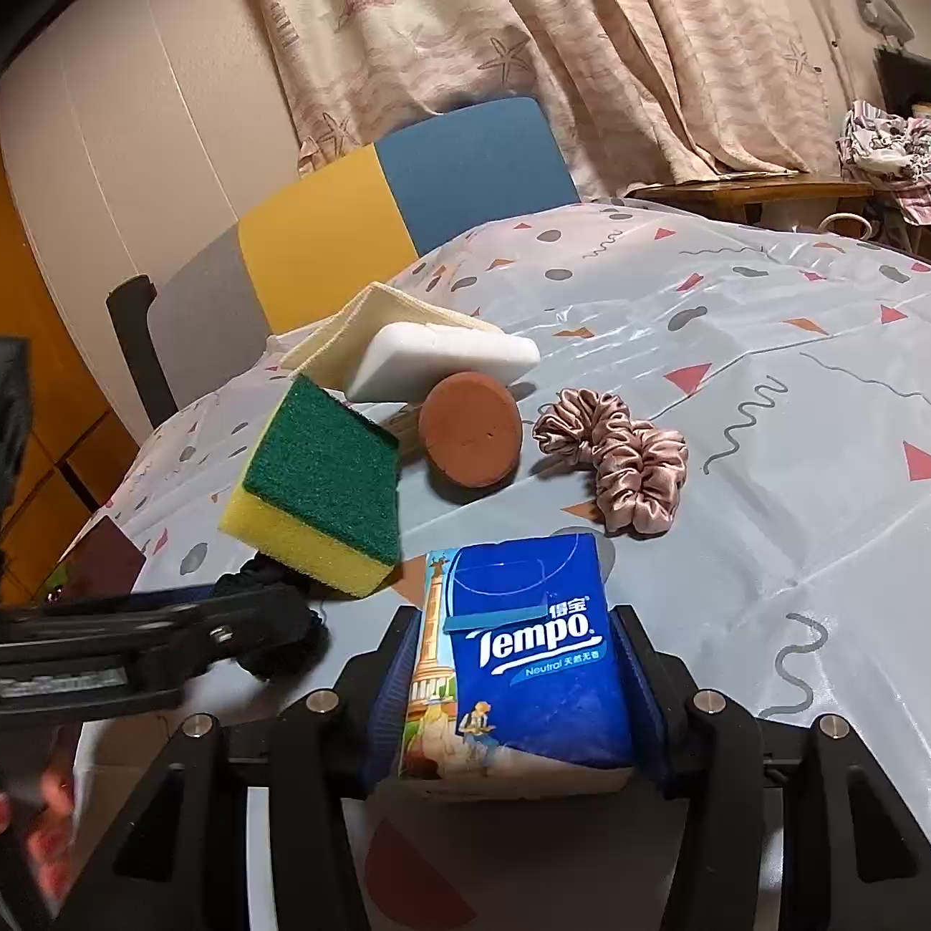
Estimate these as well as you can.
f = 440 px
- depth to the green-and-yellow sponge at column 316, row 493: 155 mm.
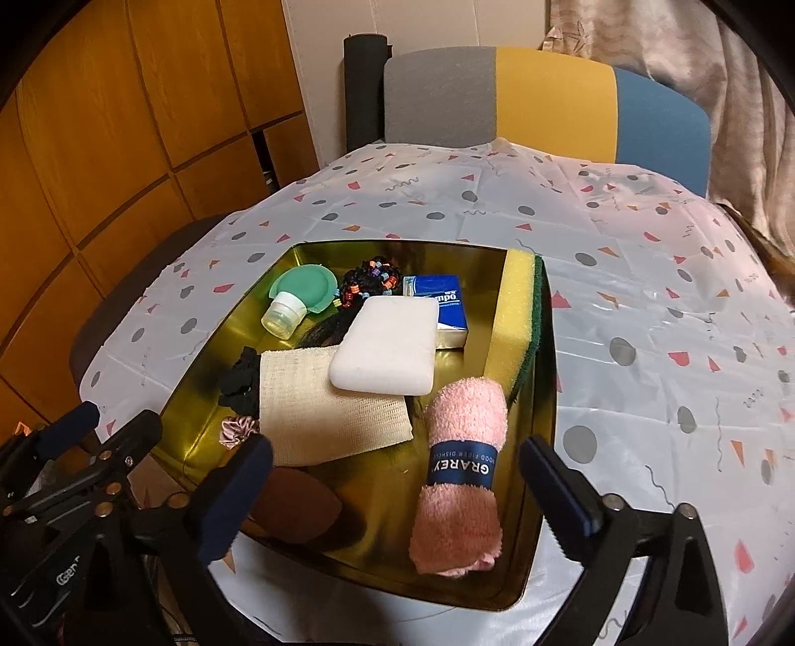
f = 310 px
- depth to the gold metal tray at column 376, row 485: 192 mm.
